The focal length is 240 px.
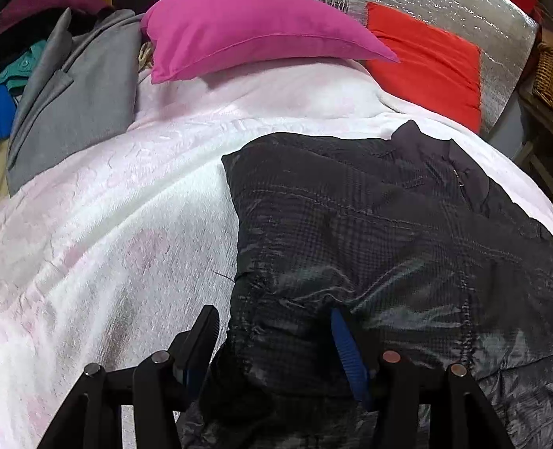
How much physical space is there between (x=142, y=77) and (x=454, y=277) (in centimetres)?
51.5

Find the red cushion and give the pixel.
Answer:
(428, 64)

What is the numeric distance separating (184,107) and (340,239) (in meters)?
0.343

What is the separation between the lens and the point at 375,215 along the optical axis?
0.147m

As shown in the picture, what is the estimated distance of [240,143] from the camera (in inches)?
10.53

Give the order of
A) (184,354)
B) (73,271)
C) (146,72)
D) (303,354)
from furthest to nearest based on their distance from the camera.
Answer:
(146,72)
(73,271)
(303,354)
(184,354)

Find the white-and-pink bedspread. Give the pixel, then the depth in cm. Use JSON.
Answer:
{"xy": [96, 234], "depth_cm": 17.1}

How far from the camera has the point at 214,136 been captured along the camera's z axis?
11.00 inches

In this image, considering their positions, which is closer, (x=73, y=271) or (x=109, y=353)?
(x=109, y=353)

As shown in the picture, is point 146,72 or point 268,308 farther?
point 146,72

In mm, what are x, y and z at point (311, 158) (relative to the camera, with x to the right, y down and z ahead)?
(27, -51, 181)

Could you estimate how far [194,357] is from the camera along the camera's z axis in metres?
0.071

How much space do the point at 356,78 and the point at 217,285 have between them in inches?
16.25

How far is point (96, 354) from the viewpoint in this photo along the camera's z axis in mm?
111

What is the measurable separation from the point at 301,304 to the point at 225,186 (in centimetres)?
14.5

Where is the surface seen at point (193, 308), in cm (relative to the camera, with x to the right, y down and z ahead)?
(-5.4, 5.4, 14.4)

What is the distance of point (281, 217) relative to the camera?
13.6cm

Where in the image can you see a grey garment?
[72,108]

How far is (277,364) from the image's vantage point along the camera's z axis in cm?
8.9

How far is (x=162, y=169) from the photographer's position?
227 mm
